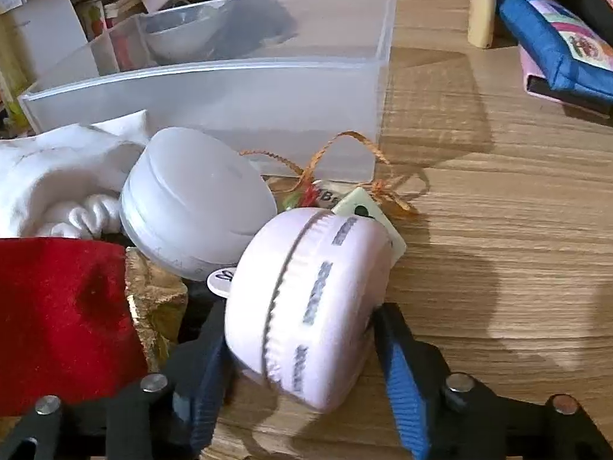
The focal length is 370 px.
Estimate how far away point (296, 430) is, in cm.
11.5
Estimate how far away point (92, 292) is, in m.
0.112
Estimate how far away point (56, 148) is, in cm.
14.8
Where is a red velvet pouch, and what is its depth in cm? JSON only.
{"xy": [42, 327], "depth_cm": 9.7}
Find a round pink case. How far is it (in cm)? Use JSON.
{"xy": [309, 303], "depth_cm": 9.2}
